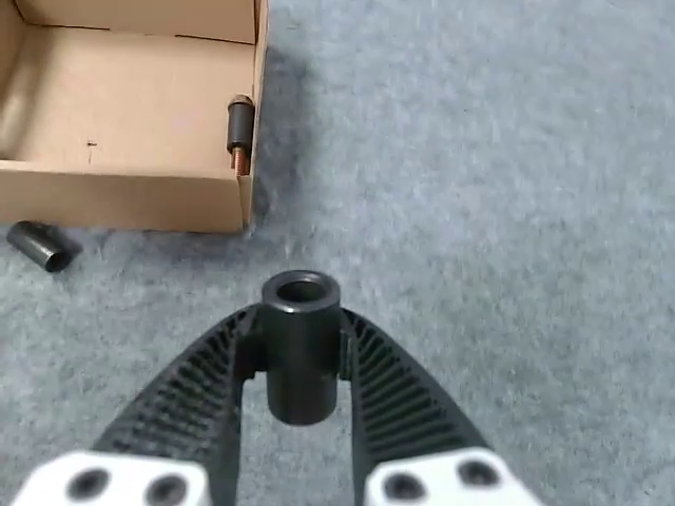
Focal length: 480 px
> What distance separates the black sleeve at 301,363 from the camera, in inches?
around 4.8 inches
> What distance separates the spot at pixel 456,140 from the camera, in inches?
around 14.8 inches
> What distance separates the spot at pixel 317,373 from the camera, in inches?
around 4.9 inches
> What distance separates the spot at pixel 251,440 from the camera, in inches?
around 10.6 inches
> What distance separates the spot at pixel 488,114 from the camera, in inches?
around 15.3 inches
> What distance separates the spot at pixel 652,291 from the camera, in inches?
around 13.0 inches
